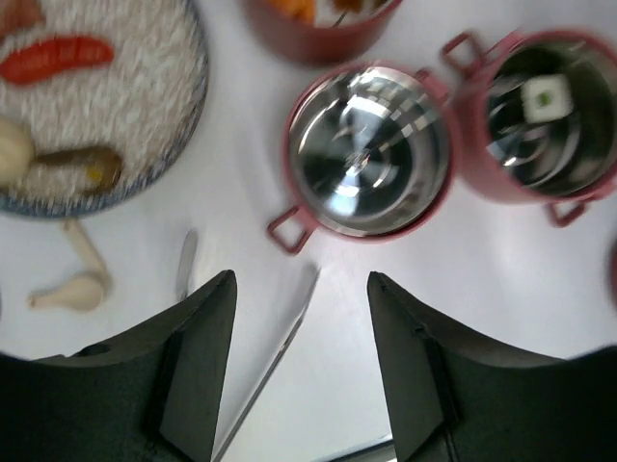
**Question:** Tell me whether the speckled plate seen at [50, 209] is left or right of the end effector.
**Answer:** Left

**Question:** How far the fingers are from the red handle seen at [468, 36]? In inches, please. No need to be exact.
**Answer:** 13 inches

**Question:** how far forward must the claw go to be level with the speckled plate
In inches, please. No need to be exact.
**Answer:** 6 inches

